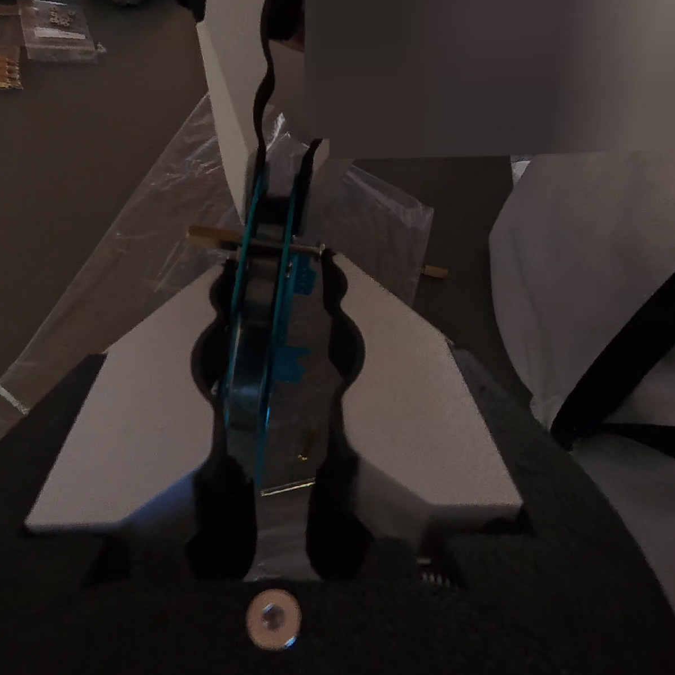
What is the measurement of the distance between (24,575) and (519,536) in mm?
65

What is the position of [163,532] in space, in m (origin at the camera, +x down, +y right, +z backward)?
(0.028, -0.026, -0.066)

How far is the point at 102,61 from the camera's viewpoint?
272 millimetres

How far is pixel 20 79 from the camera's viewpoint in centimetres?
24.8

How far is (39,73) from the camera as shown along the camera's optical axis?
0.831 ft

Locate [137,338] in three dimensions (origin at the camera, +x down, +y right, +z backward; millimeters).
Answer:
(0, -43, -93)

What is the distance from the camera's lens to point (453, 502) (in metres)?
0.07

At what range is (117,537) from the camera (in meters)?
0.06

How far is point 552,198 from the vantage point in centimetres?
24.1

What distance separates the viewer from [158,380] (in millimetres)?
84

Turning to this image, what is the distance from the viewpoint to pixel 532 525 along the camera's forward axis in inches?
2.72

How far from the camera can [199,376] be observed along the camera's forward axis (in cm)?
8.8

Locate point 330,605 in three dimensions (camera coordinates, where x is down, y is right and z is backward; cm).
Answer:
(3.0, -0.1, -5.4)
